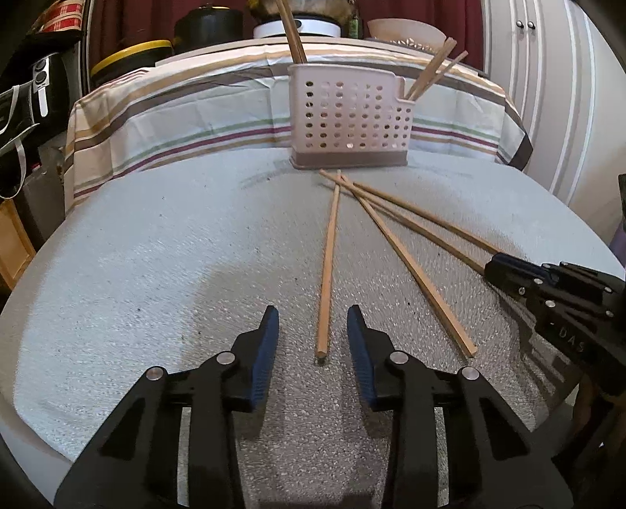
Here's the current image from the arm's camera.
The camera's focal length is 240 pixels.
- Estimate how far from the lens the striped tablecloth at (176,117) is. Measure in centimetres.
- 41.0 centimeters from the camera.
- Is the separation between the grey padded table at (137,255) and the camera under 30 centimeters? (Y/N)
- Y.
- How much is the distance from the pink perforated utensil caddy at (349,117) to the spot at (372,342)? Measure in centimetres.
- Approximately 29.2 centimeters.
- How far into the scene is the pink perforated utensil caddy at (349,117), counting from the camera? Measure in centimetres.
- Around 28.3 centimeters.
